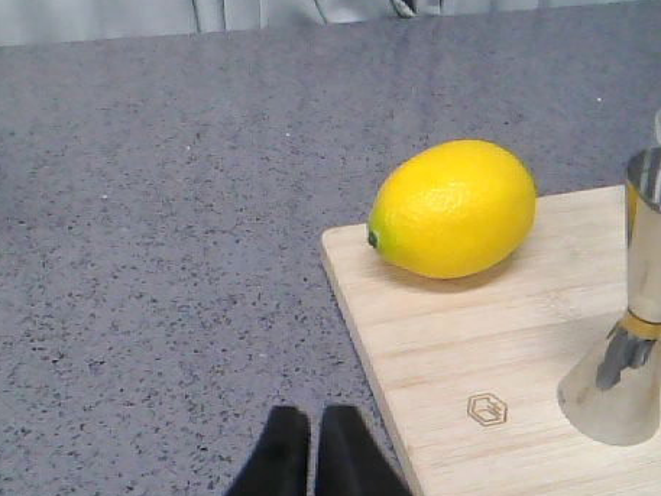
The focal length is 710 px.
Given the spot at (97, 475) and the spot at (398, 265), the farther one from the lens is the spot at (398, 265).
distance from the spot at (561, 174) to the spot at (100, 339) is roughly 314 mm
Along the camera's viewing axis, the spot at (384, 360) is 329 mm out.
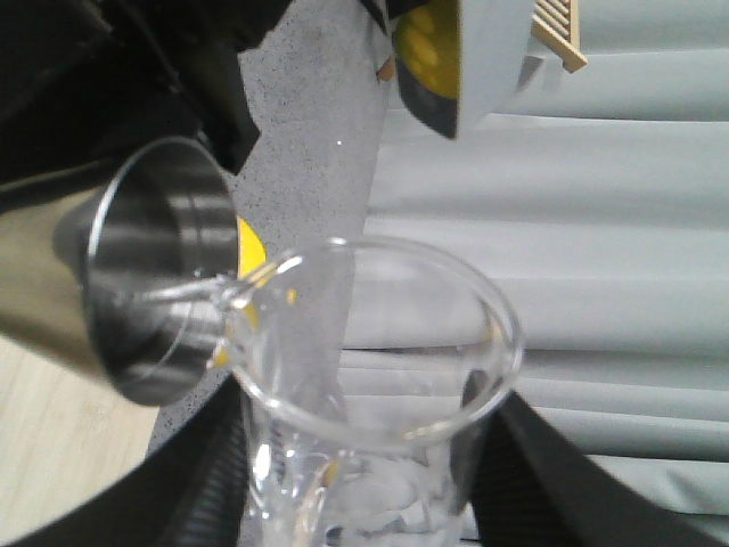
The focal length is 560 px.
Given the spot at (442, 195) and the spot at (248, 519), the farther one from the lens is the spot at (442, 195).
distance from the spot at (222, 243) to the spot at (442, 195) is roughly 647 mm
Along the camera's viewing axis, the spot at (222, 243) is 124 mm out.
